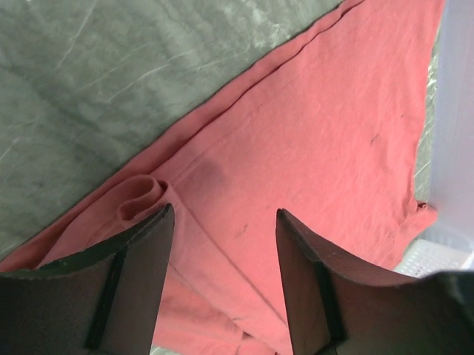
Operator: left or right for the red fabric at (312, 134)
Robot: Right!
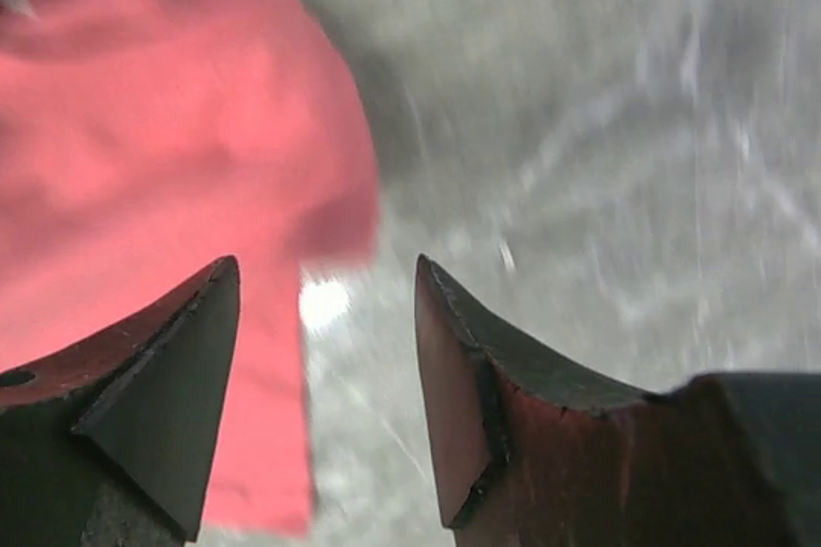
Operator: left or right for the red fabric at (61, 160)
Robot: Left!
